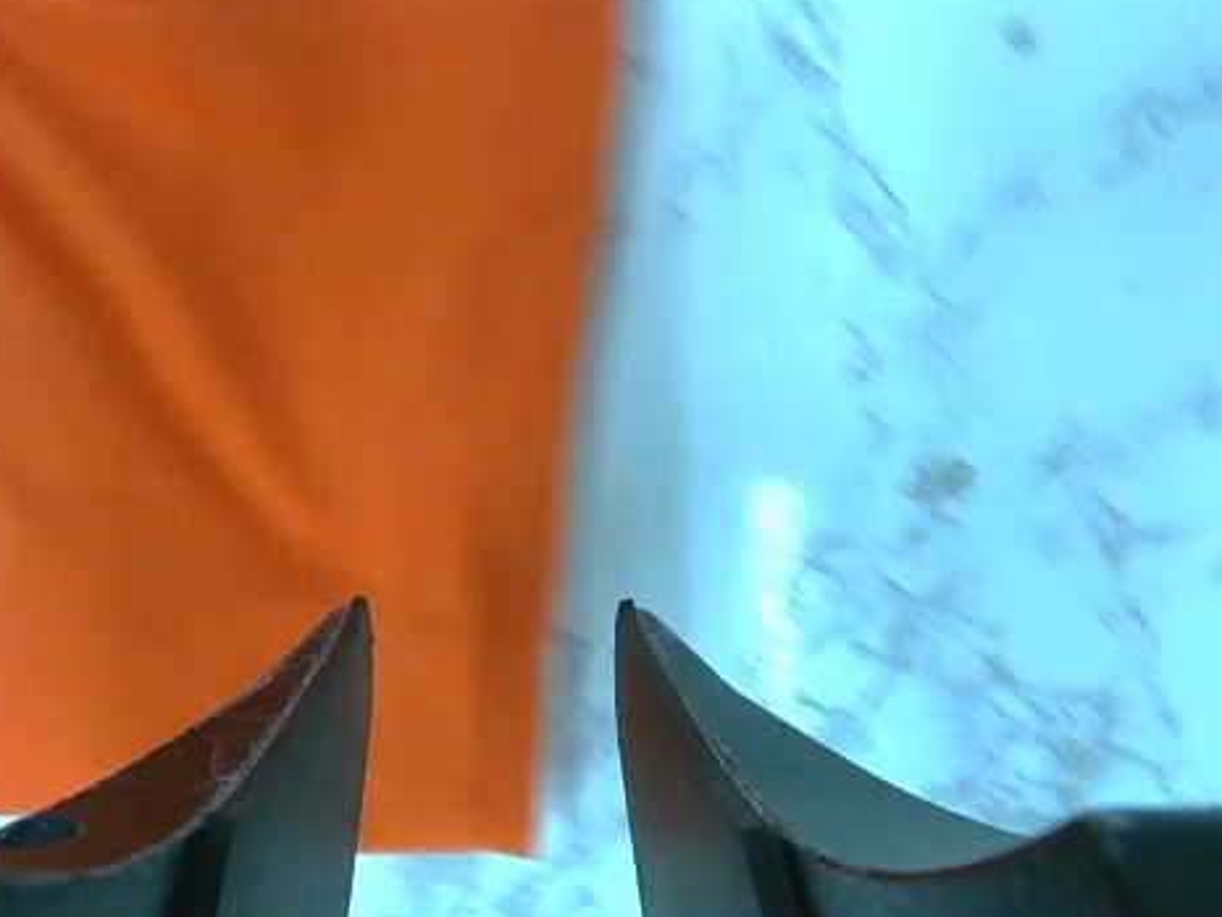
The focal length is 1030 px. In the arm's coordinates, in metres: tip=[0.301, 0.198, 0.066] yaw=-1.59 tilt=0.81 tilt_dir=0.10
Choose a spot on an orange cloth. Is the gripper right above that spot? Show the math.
Orange cloth: pixel (145, 198)
Where the gripper would land: (526, 577)
Offset right in the image ≈ -0.072 m
Offset up in the image ≈ 0.074 m
Image right, in the arm's axes = (cos(yaw), sin(yaw)) = (cos(-1.59), sin(-1.59)) = (-0.019, -1.000)
Image up, in the arm's axes = (-sin(yaw), cos(yaw)) = (1.000, -0.019)
Move = offset right × image right + offset up × image up = -0.072 × (-0.019, -1.000) + 0.074 × (1.000, -0.019) = (0.075, 0.071) m
New position = tip + move = (0.301, 0.198) + (0.075, 0.071) = (0.376, 0.269) m
Length of the move = √(0.075² + 0.071²) = 0.103 m
Lined up (within 0.02 m)? 0.103 ≥ 0.02, so no
